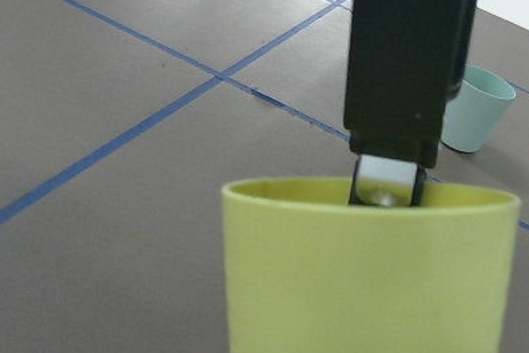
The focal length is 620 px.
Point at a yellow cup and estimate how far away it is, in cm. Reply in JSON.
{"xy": [366, 309], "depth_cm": 14.6}
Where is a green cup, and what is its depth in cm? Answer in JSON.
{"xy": [485, 96], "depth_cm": 69.8}
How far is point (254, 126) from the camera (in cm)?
62.0
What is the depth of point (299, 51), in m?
0.821
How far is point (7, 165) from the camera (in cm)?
45.3
